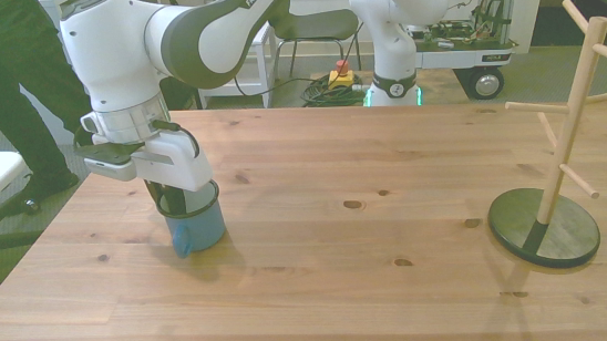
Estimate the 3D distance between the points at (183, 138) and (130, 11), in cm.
16.8
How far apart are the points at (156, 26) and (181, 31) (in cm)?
6.3
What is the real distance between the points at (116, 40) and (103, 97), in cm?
7.6
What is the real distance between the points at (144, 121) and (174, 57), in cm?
10.8
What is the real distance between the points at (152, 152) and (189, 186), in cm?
7.2
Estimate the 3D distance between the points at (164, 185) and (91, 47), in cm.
21.8
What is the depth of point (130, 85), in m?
0.535
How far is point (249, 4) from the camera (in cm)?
54.5
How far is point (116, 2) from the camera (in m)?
0.505
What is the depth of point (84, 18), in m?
0.487
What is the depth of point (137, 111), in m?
0.547
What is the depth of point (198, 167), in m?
0.573
